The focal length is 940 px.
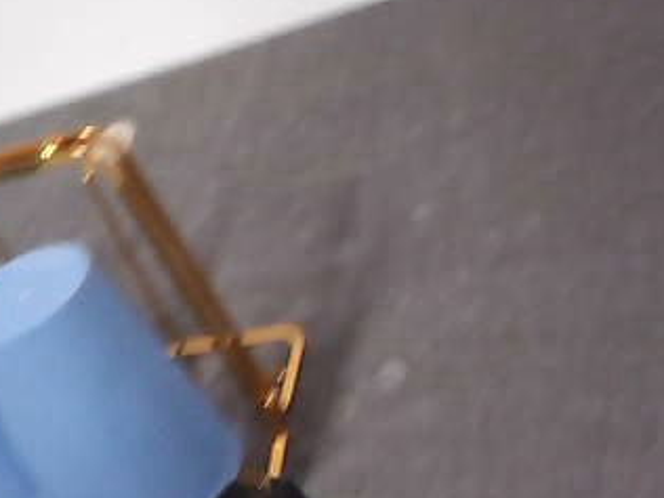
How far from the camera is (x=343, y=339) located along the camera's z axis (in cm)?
46.6

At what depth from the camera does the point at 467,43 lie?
632 mm

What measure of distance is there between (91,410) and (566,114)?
325mm

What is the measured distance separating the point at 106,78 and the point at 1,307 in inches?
20.41

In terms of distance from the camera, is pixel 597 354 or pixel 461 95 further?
pixel 461 95

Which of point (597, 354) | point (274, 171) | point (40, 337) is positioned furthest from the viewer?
point (274, 171)

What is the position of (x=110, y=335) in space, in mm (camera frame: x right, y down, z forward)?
(-78, 30, 327)

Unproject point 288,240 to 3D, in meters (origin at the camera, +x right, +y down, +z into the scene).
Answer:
(-0.025, -0.005, 0.545)

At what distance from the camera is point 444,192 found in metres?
0.52

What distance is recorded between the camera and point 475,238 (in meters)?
0.49

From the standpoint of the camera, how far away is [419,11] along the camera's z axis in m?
0.69

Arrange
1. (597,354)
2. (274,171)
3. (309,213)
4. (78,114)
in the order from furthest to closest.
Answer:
1. (78,114)
2. (274,171)
3. (309,213)
4. (597,354)

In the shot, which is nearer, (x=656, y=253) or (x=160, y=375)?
(x=160, y=375)

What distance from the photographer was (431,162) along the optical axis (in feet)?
1.80

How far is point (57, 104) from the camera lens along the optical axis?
82.8 cm

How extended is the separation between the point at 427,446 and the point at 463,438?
0.050ft

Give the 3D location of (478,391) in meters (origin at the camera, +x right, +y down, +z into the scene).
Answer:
(0.063, 0.062, 0.412)

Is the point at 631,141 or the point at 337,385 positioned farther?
the point at 631,141

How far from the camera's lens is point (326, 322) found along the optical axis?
1.576 ft

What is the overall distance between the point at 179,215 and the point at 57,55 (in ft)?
0.91

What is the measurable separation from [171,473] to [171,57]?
1.691 feet

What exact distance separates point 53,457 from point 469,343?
0.20m

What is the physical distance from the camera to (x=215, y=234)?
22.72 inches
